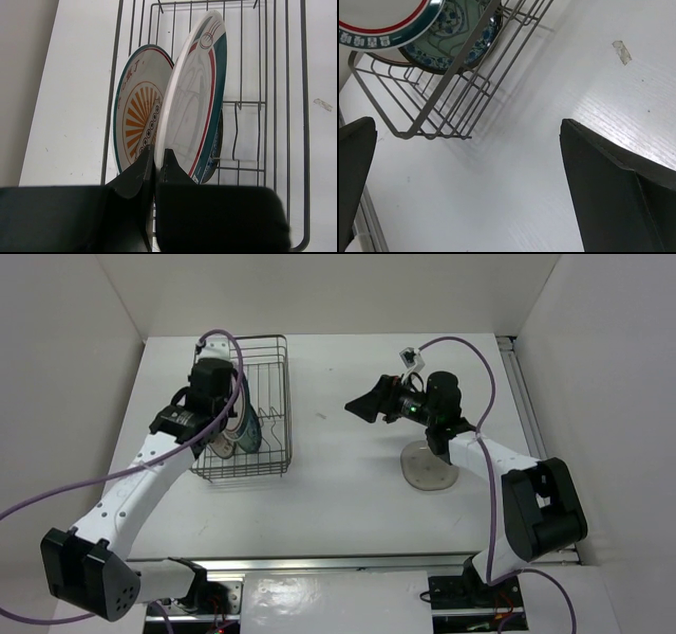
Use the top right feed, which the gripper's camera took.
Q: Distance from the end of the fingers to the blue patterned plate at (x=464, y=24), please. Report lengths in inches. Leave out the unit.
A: 12.1
